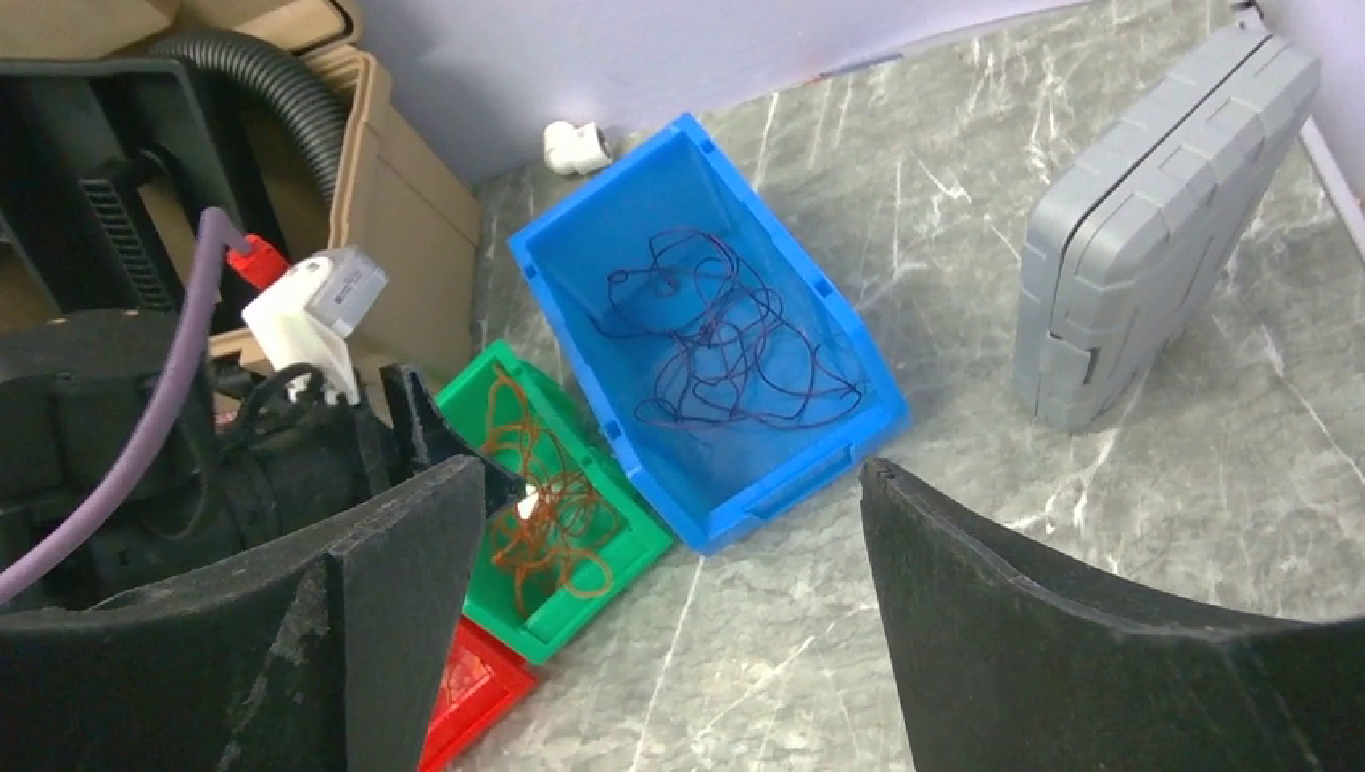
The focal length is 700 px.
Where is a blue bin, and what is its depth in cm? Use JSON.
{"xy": [736, 381], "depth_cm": 50.1}
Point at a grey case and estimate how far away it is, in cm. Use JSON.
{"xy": [1140, 217], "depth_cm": 25.2}
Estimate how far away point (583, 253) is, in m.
0.506
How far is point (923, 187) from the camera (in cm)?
51.5
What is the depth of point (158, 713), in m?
0.060
